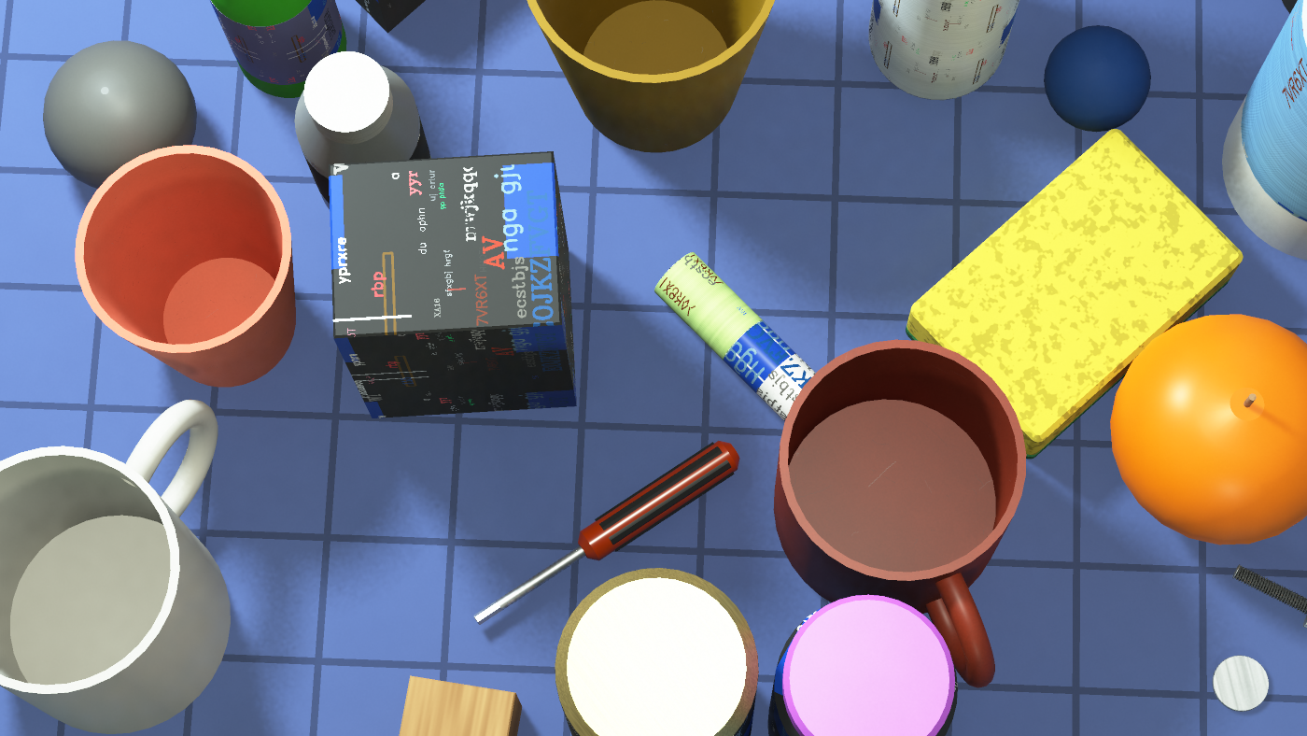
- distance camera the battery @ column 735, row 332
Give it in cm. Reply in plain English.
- It's roughly 105.5 cm from the lens.
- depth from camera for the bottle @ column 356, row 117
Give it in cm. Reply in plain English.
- It's about 100.1 cm away.
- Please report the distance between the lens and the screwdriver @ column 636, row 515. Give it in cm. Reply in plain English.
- Its depth is about 104.6 cm.
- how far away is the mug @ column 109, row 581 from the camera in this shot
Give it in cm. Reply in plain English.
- It's about 105.3 cm away.
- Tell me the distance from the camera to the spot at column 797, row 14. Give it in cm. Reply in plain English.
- That's 110.8 cm.
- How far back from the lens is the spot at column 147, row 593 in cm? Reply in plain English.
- It's about 105.1 cm away.
